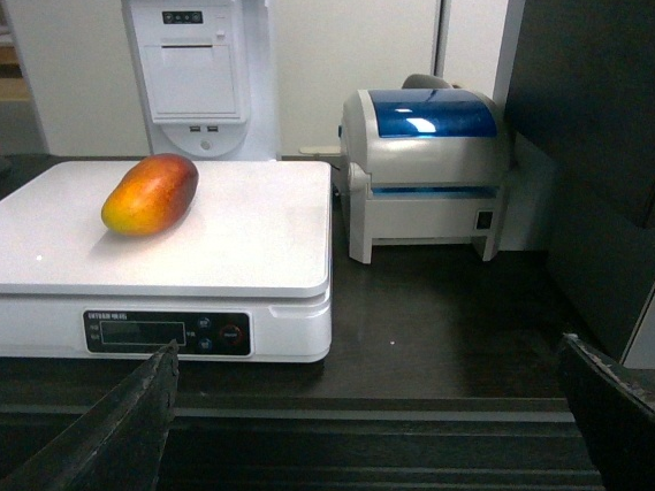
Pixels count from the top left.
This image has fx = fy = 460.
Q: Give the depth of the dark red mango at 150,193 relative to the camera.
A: 39.1 centimeters
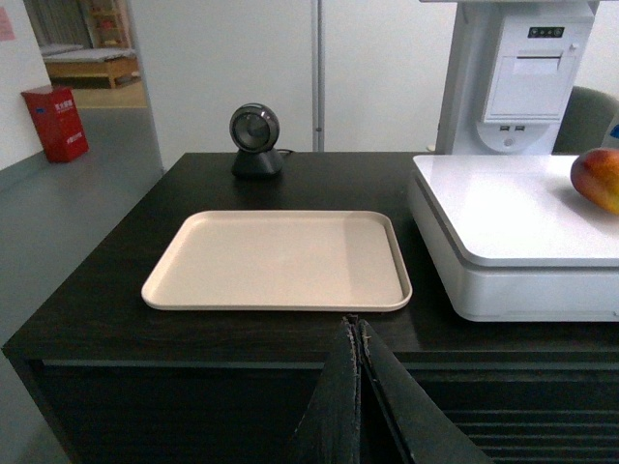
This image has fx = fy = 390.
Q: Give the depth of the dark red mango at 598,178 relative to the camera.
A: 40.9 centimeters
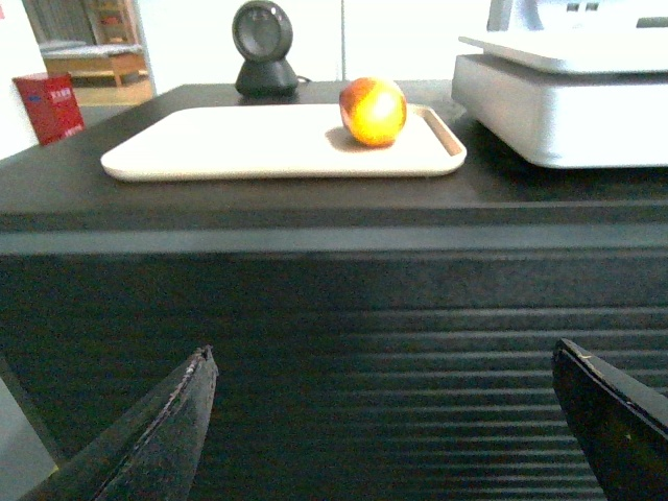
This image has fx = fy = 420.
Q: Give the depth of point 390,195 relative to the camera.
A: 29.8 centimeters
